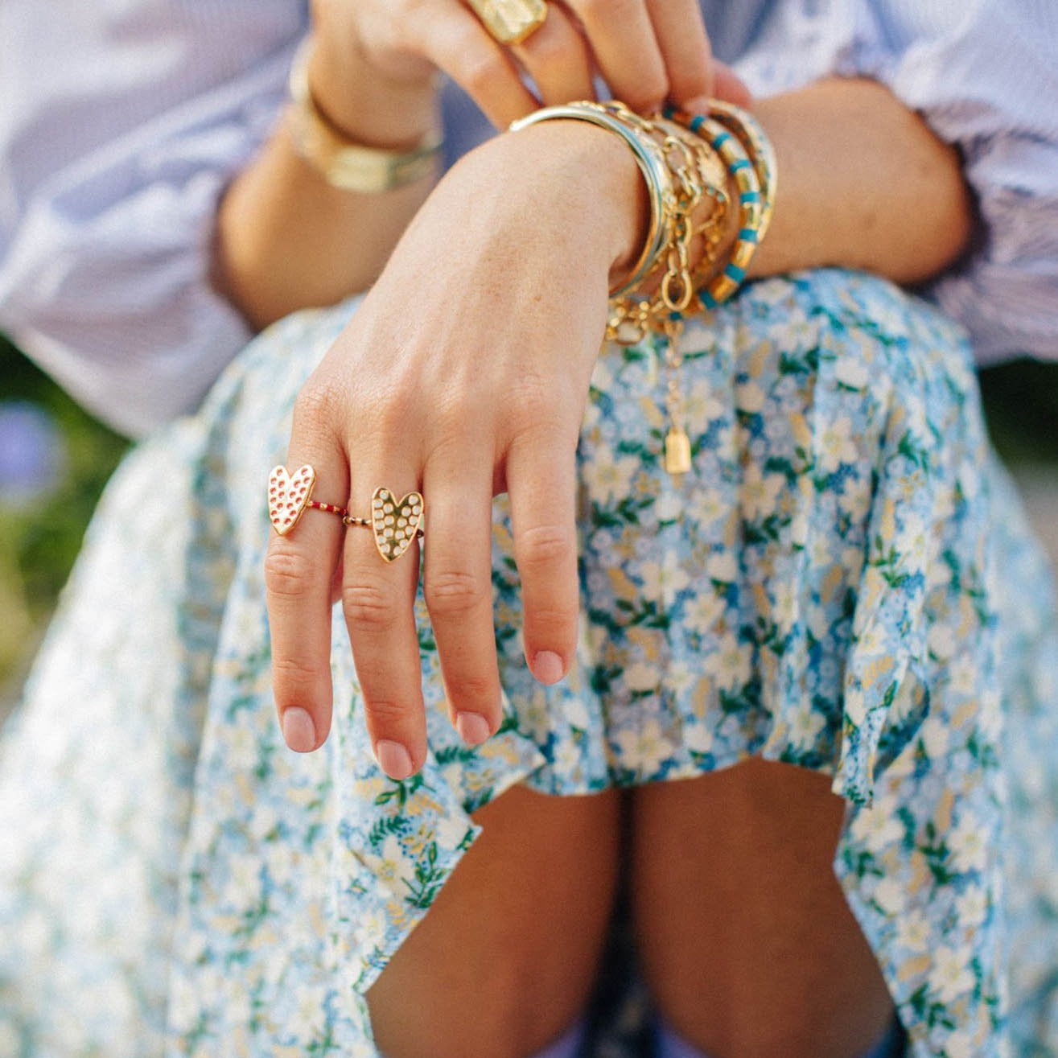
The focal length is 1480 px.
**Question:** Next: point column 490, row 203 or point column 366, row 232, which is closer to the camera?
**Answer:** Point column 490, row 203

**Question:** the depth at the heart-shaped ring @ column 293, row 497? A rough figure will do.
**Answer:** 0.36m

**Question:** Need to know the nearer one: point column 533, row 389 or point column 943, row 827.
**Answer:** Point column 533, row 389

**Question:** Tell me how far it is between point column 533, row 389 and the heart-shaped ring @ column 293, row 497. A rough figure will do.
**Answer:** 0.06m

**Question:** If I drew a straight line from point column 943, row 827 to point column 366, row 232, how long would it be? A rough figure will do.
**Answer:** 0.29m

